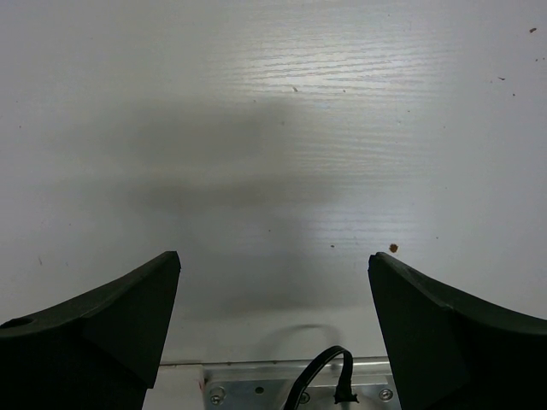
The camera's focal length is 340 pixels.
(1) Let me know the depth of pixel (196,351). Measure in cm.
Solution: 23.9 centimeters
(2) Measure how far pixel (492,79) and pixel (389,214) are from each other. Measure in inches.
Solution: 3.8 inches
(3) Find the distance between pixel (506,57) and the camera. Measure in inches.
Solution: 7.4 inches
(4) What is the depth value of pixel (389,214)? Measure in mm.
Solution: 213 millimeters
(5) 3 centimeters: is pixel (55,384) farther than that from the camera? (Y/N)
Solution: Y
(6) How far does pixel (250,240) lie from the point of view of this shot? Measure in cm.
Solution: 21.6 centimeters
